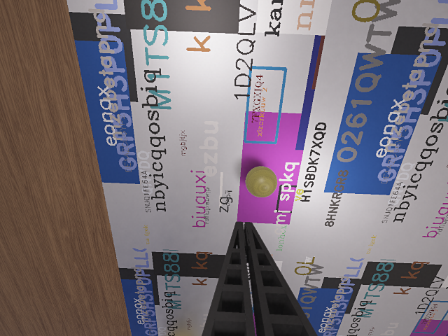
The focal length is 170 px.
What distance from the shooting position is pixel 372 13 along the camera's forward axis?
0.191 metres

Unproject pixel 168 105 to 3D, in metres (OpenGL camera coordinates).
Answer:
(-0.074, 0.083, -0.224)

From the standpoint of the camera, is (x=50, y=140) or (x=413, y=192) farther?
(x=50, y=140)

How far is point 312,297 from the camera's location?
1.075ft

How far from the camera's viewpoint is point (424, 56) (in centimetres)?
20.3

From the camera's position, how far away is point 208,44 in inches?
7.97

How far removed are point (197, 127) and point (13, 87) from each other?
1.512m

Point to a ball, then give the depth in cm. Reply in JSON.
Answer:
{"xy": [261, 181], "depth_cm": 21.2}

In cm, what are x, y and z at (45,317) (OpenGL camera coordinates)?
(-173.7, -145.9, -164.2)

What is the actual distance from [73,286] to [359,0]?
7.699 ft

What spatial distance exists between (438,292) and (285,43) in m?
0.519

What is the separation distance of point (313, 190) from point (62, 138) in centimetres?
147.3

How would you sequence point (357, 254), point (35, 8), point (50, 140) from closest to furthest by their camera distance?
point (357, 254), point (35, 8), point (50, 140)

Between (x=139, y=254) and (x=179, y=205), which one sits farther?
(x=139, y=254)

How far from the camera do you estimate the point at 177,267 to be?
30.9 cm

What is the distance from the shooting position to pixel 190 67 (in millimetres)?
210

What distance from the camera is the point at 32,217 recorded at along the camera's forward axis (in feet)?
4.232

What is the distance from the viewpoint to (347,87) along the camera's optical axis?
21.5 cm
